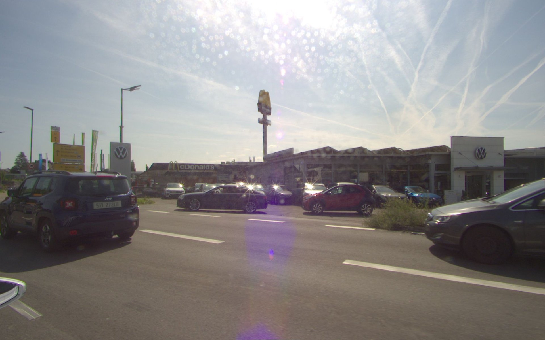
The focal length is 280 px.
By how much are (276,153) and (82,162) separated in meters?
17.3

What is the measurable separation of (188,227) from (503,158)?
24.0 metres

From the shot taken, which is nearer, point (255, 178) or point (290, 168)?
point (290, 168)

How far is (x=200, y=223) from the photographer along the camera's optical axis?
9.36 meters

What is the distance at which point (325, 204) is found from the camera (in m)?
14.0

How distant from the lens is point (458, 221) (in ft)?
16.9

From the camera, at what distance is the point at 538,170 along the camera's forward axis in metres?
26.0

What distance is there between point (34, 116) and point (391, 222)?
36607 mm

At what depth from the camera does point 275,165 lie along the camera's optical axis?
27404mm

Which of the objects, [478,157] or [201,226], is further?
[478,157]

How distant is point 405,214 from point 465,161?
16910mm

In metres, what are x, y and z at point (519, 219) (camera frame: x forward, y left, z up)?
(4.47, -3.95, -0.68)

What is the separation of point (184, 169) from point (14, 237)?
32.5m

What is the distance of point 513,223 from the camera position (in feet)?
14.7

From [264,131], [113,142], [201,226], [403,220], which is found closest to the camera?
[403,220]

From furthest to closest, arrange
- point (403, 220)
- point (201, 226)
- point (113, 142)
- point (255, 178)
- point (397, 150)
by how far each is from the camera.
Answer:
point (255, 178) → point (397, 150) → point (113, 142) → point (201, 226) → point (403, 220)

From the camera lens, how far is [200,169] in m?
39.3

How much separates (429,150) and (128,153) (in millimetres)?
24607

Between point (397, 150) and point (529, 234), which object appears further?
point (397, 150)

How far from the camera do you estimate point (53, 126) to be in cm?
2228

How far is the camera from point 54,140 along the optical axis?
72.6 feet

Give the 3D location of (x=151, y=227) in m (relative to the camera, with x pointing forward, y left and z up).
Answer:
(8.50, 3.69, -1.55)

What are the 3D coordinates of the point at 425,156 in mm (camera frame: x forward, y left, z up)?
(21981, -12029, 1390)
